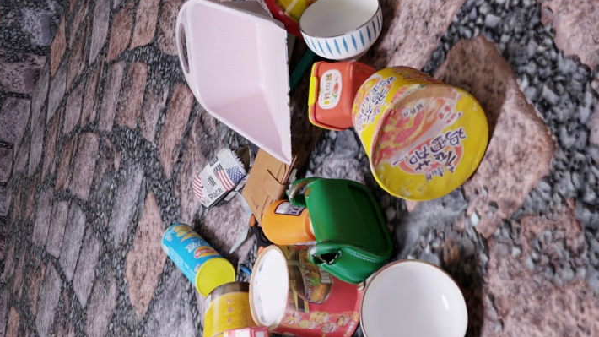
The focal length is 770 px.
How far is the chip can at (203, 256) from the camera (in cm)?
139.8
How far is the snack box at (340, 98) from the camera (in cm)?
106.4
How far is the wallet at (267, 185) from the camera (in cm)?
121.4
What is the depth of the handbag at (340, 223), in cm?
97.2
